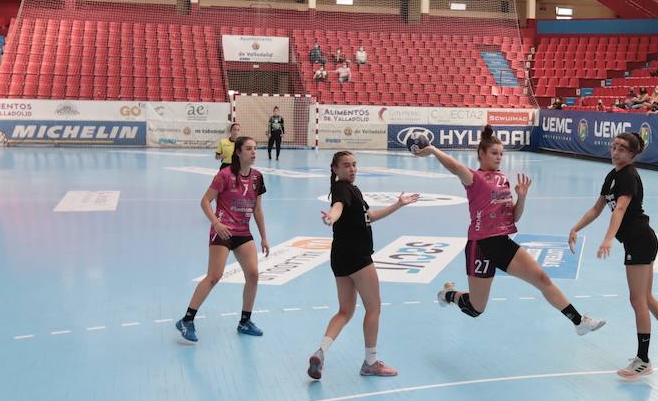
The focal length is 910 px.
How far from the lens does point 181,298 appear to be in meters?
9.77

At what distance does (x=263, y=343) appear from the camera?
7.92m

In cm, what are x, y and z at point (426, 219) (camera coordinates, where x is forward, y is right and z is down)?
(1581, 171, 33)

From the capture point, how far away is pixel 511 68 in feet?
136

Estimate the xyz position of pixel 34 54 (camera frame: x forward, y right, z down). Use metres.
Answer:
(38.35, -11.80, -5.94)

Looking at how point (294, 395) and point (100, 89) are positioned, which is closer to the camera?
point (294, 395)

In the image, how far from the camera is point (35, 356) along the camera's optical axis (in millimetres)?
7645

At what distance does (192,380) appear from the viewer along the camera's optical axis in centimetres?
692

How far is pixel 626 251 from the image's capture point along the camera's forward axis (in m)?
6.89

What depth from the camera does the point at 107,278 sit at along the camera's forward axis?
10796 mm

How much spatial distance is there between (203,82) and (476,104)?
11378 millimetres

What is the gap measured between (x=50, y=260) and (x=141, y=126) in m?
24.7

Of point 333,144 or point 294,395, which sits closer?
point 294,395

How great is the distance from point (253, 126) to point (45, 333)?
2989cm

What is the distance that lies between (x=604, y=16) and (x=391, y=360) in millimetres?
43217

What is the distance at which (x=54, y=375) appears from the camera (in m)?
7.12

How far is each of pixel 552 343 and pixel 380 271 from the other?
359 centimetres

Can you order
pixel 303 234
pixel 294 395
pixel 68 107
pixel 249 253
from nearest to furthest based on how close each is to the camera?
1. pixel 294 395
2. pixel 249 253
3. pixel 303 234
4. pixel 68 107

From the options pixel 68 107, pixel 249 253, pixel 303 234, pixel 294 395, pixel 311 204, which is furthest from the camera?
pixel 68 107

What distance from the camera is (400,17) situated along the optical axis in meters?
43.5

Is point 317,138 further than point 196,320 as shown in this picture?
Yes

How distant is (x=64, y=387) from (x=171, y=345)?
1251 millimetres

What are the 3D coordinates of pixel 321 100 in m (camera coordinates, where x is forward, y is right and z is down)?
(37.22, -0.27, -4.08)
